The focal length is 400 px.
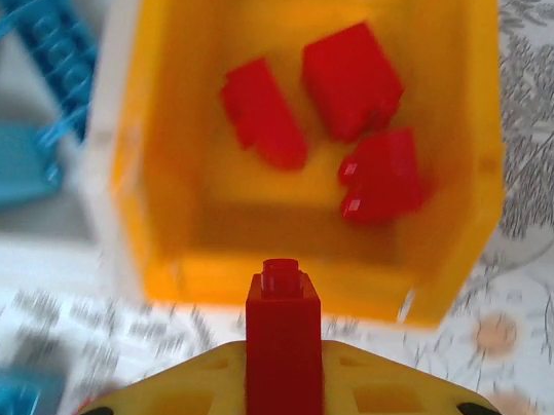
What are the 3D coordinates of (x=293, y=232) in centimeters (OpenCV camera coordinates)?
(0.8, 1.2, 19.6)

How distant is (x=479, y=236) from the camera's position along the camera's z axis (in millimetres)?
127

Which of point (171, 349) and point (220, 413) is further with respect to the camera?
point (171, 349)

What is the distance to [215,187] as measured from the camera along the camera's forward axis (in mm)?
201

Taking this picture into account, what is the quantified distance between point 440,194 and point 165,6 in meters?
0.116

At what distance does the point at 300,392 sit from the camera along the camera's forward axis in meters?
0.078

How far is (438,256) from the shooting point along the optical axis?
0.143 metres

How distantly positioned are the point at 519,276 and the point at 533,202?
0.124 ft

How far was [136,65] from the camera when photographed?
0.130 m

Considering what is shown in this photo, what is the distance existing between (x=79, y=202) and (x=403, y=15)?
193 millimetres

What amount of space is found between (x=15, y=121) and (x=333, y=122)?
167 mm

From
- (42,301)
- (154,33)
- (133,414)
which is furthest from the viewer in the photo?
(42,301)

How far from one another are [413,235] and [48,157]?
0.175 metres

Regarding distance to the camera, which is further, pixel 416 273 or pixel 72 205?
pixel 72 205

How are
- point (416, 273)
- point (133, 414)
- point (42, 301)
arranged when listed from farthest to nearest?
1. point (42, 301)
2. point (416, 273)
3. point (133, 414)

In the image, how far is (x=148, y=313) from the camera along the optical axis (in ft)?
0.639

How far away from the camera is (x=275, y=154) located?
18.2 centimetres

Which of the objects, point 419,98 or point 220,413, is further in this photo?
point 419,98

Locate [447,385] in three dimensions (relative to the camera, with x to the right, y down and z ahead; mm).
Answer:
(29, 31, 68)

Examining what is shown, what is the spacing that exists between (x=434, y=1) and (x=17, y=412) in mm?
247

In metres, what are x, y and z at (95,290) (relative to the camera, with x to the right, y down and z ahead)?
(-0.074, 0.034, 0.164)

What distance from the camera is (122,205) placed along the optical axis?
0.418ft

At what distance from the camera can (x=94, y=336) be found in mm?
194
